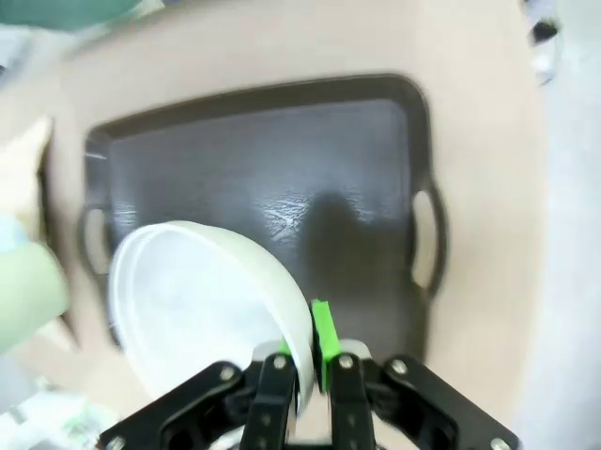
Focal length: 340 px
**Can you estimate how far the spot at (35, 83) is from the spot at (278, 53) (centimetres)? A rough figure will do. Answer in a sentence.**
The 3D distance between the spot at (278, 53) and the spot at (35, 83) comes to 45 centimeters.

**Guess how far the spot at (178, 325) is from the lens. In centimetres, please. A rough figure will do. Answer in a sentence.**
From the viewpoint of this photo, the spot at (178, 325) is 20 centimeters away.

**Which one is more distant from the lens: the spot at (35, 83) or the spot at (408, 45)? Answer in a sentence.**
Of the spot at (35, 83) and the spot at (408, 45), the one farther from the camera is the spot at (35, 83).

